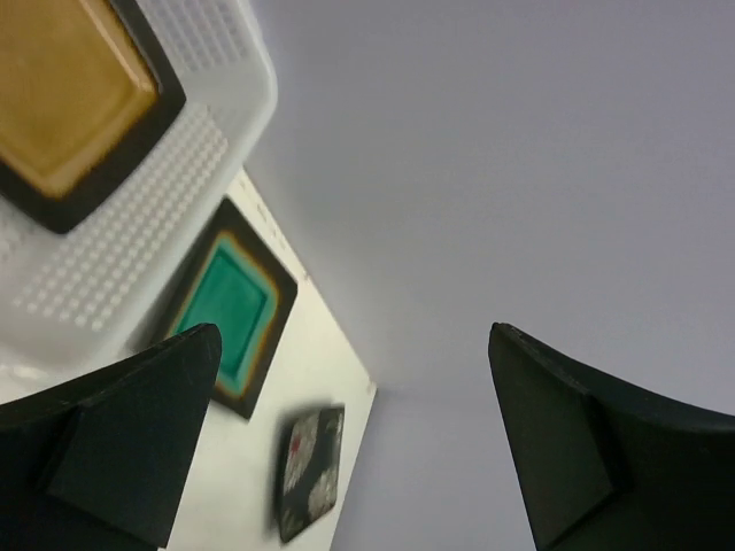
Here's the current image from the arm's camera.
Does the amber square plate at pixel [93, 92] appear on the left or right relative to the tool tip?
left
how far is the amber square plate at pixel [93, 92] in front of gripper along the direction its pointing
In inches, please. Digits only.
10.7
